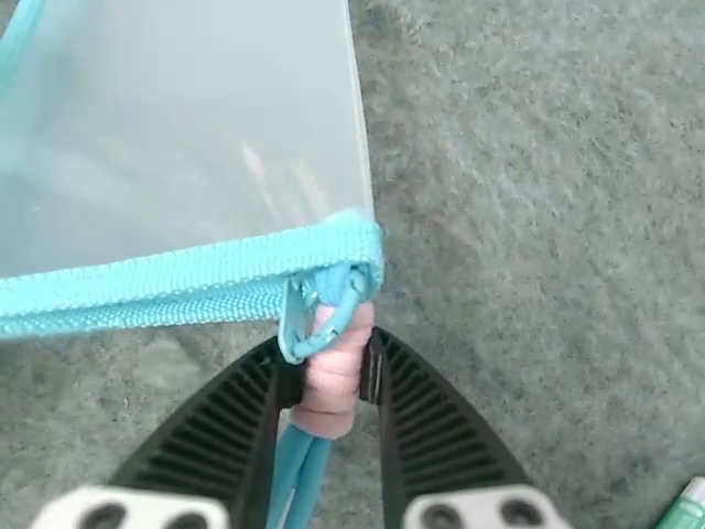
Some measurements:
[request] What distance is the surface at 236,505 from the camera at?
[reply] 0.08m
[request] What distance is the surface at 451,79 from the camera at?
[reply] 0.25m
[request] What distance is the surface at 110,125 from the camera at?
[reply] 0.21m
